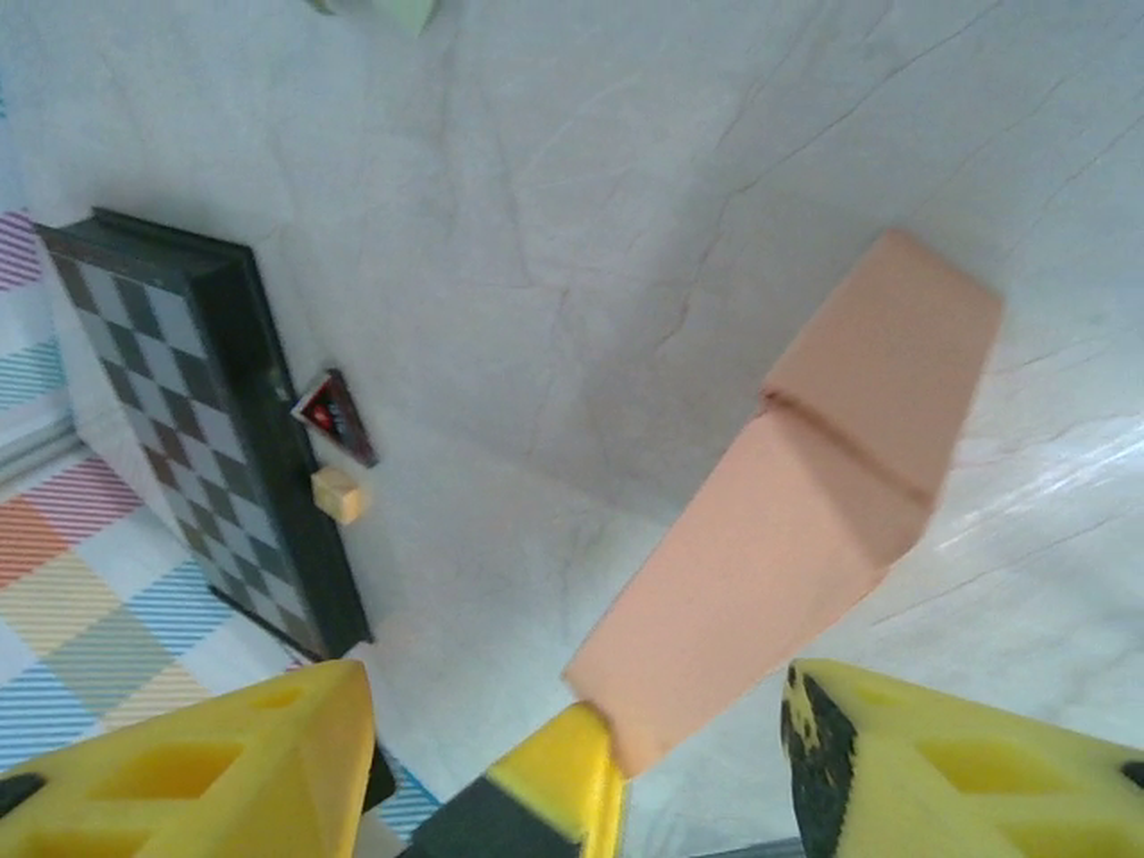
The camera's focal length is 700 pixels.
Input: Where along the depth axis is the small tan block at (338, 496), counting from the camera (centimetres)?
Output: 47
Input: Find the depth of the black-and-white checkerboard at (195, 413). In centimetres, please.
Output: 47
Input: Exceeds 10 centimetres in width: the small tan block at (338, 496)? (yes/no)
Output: no
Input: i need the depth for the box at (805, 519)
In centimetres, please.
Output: 14
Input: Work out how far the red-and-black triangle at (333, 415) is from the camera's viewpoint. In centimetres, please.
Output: 43
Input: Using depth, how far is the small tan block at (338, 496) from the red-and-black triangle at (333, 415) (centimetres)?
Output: 7
